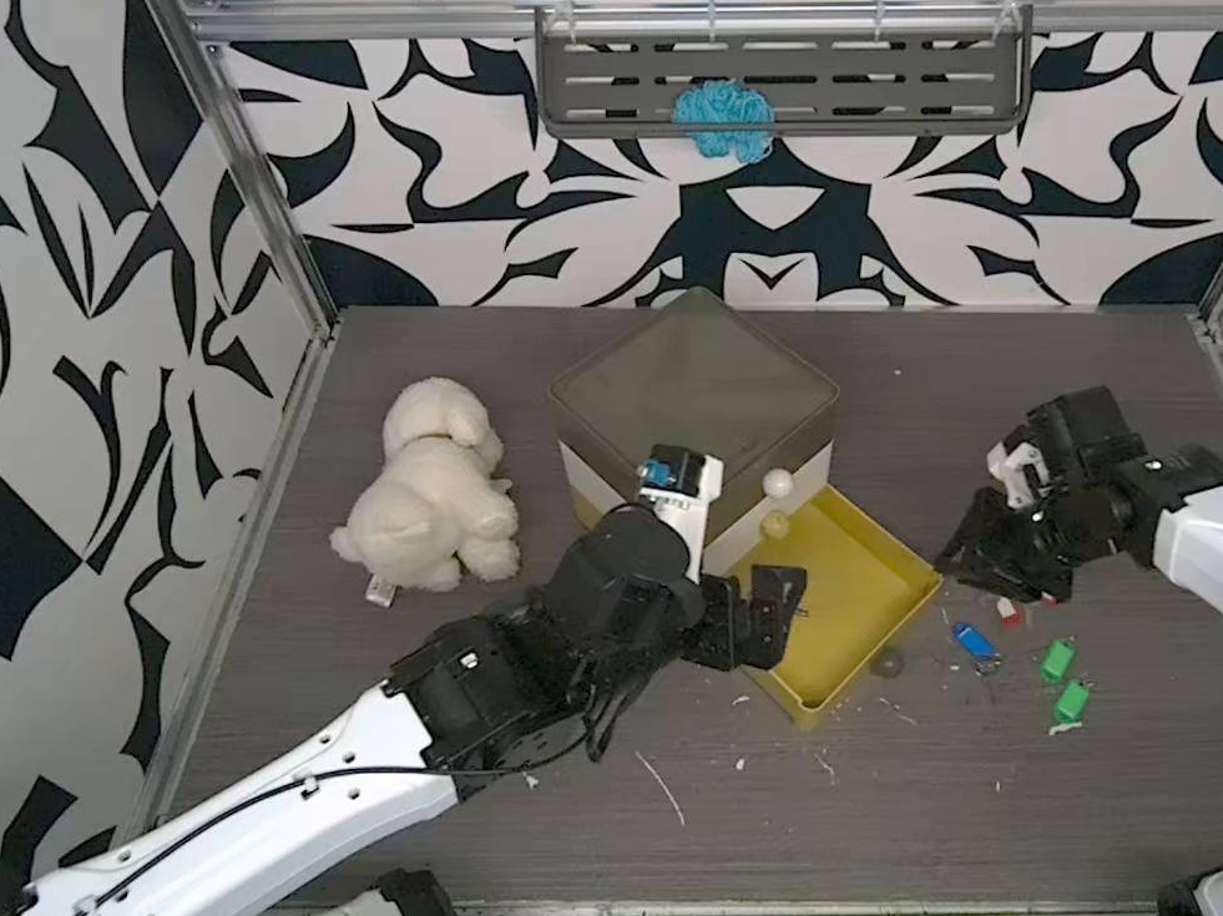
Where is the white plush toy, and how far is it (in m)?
(441, 496), 0.924 m
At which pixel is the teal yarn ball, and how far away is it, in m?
(717, 100), 0.927 m
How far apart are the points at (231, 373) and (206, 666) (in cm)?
32.1
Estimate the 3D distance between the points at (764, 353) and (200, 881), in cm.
61.9
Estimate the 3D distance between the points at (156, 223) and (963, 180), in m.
0.867
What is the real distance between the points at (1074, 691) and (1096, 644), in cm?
5.6
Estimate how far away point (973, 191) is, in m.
1.147
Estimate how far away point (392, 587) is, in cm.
94.8
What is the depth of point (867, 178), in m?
1.126
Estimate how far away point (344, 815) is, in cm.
45.1
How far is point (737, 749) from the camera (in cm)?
87.1
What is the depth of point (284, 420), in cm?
117.8
